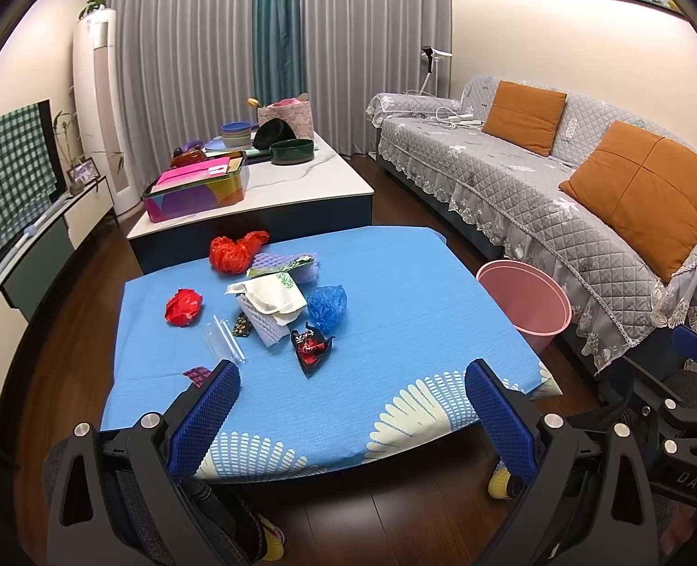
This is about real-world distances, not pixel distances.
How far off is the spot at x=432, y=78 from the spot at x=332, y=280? about 235.1 centimetres
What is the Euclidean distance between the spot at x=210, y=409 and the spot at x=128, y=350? about 46.5 centimetres
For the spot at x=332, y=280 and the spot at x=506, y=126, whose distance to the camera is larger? the spot at x=506, y=126
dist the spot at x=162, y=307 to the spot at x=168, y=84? about 216.8 centimetres
